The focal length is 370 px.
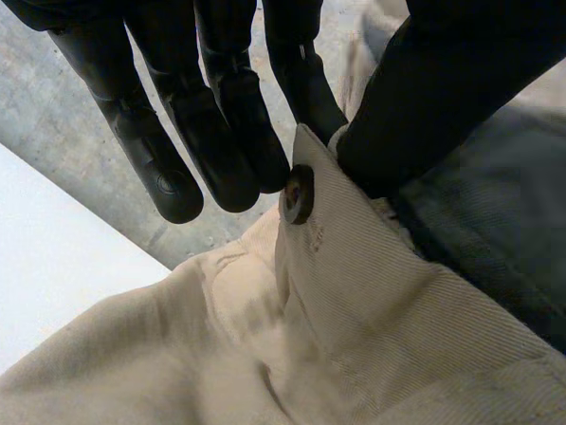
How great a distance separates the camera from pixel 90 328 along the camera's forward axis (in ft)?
0.431

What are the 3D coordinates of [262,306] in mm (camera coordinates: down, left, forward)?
(51, 11, 200)

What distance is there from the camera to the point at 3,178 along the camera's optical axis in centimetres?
36.6

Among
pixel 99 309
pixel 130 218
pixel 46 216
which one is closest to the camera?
pixel 99 309

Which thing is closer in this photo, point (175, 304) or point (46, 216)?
point (175, 304)

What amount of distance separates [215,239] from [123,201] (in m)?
0.115

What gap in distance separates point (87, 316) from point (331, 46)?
39.8 centimetres

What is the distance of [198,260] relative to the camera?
0.227 m

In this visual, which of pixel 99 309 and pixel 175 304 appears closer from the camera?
pixel 99 309

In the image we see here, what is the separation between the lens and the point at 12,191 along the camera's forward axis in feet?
1.183

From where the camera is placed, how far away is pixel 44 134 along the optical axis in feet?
1.360

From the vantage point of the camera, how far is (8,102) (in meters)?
0.408

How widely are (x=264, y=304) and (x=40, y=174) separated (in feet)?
1.096

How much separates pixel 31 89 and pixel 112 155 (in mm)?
111

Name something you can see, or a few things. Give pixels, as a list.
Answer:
- brown button [299,194]

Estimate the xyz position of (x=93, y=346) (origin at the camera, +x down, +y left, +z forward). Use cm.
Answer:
(4.7, 6.6, 12.8)

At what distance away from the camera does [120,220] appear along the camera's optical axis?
1.415 feet

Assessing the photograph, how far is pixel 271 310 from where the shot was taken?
0.199 m
